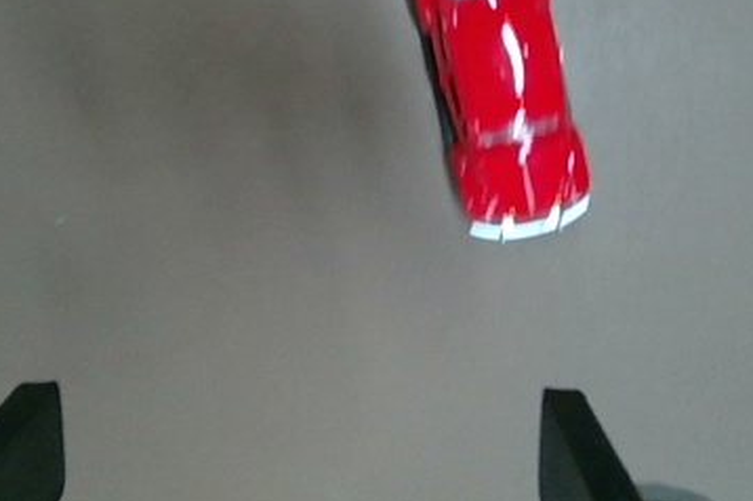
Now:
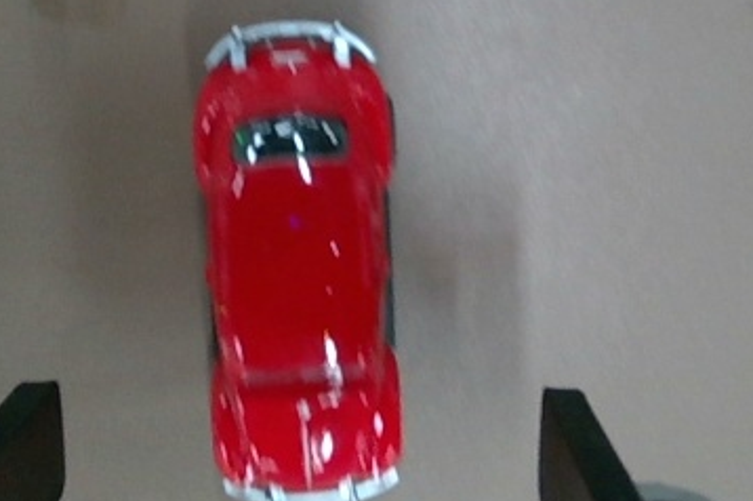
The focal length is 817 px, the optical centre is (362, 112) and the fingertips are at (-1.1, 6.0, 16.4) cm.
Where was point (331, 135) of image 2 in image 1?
out of view
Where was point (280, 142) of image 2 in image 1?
out of view
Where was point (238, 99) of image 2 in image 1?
out of view
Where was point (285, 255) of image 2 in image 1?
[490, 58]
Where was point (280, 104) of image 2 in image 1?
out of view
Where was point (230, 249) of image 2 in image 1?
[453, 61]
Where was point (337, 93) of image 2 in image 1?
out of view
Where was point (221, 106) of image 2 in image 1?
out of view
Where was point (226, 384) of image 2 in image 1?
[464, 153]
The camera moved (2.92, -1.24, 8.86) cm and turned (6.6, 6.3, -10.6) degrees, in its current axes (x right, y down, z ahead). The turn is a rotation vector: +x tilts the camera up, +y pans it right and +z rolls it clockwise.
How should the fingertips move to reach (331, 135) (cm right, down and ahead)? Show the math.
Match in image 1: out of view, so can't triangulate
Estimated depth ~ 17.5 cm
Right of the camera = (x - centre x) * depth / focal length = (331 - 362) * 17.5 / 817 = -0.7 cm
Down from the camera = (y - centre y) * depth / focal length = (135 - 112) * 17.5 / 817 = 0.5 cm
From the fingertips = (right, down, depth) - fingertips = (-0.7, 0.5, 17.5) - (-1.1, 6.0, 16.4) = (0.4, -5.5, 1.1) cm
Would the fingertips close on that exact spot? no
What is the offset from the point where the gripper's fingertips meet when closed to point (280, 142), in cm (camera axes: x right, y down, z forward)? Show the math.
Match in image 1: out of view, so can't triangulate
Estimated depth ~ 17.3 cm
Right of the camera = (x - centre x) * depth / focal length = (280 - 362) * 17.3 / 817 = -1.7 cm
Down from the camera = (y - centre y) * depth / focal length = (142 - 112) * 17.3 / 817 = 0.6 cm
From the fingertips = (right, down, depth) - fingertips = (-1.7, 0.6, 17.3) - (-1.1, 6.0, 16.4) = (-0.6, -5.4, 0.9) cm
Would the fingertips close on that exact spot? no
